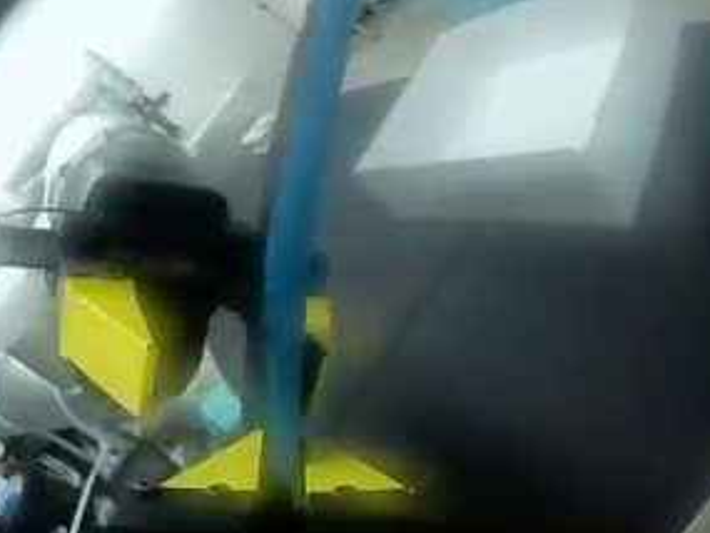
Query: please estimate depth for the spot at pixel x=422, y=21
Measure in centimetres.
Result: I'd estimate 363.3 centimetres.
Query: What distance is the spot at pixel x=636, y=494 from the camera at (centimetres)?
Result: The spot at pixel x=636, y=494 sits about 30.0 centimetres away.
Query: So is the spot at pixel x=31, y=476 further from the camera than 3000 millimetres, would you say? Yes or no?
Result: no
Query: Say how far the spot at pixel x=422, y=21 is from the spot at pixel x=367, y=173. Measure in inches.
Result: They're about 135.7 inches apart.
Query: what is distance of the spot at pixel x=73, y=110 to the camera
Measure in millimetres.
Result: About 1348 millimetres from the camera.
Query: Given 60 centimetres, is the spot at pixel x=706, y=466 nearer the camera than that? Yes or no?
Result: yes
